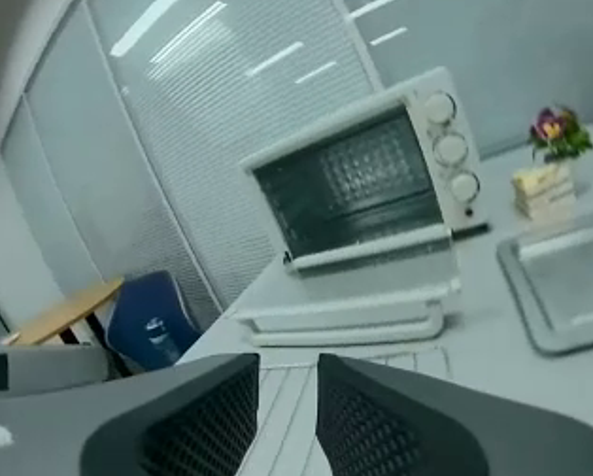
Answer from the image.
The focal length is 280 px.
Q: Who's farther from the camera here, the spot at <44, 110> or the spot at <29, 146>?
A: the spot at <29, 146>
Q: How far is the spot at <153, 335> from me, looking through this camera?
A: 89.3 cm
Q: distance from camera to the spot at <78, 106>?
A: 130.9 cm
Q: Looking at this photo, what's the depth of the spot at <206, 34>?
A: 91.5 cm
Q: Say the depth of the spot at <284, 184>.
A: 65.0 cm
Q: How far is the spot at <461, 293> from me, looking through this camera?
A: 33.6 cm
